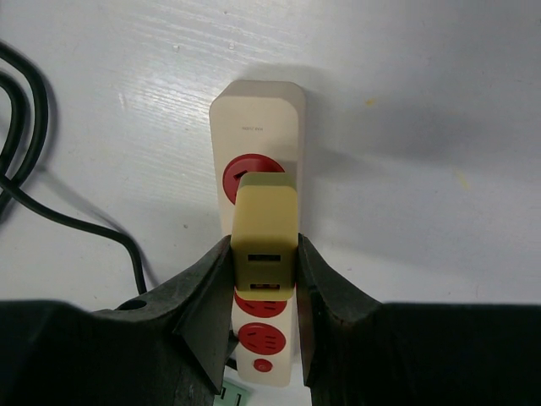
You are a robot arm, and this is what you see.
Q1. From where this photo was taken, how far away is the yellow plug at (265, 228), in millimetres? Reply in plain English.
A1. In camera coordinates, the yellow plug at (265, 228) has a depth of 133mm.

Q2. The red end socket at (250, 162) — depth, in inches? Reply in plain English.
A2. From where the picture was taken, the red end socket at (250, 162) is about 6.6in away.

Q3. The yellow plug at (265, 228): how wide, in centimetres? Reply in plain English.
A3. The yellow plug at (265, 228) is roughly 2.6cm across.

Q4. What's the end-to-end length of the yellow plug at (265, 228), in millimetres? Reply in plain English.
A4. End to end, the yellow plug at (265, 228) spans about 58mm.

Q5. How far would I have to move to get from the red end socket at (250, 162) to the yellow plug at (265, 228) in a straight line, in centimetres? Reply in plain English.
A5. The red end socket at (250, 162) and the yellow plug at (265, 228) are 4.6cm apart.

